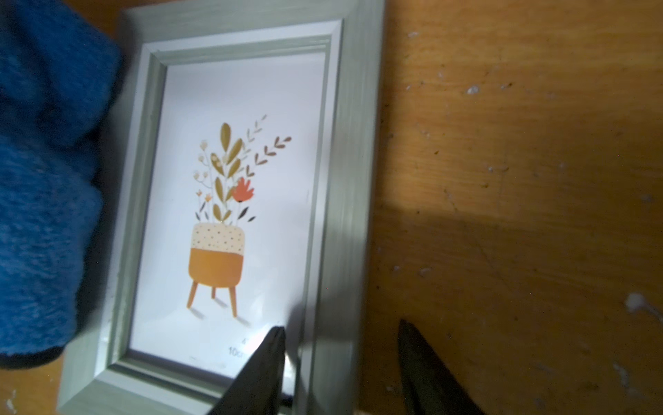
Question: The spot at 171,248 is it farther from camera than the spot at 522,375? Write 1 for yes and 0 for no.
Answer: 1

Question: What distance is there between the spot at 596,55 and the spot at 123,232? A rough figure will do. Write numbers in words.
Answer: Twenty-two centimetres.

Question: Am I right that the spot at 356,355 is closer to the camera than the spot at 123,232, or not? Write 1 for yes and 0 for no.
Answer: 1

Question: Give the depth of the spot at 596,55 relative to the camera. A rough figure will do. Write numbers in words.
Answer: Nine centimetres.

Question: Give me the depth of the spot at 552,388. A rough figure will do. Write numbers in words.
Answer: Eight centimetres.

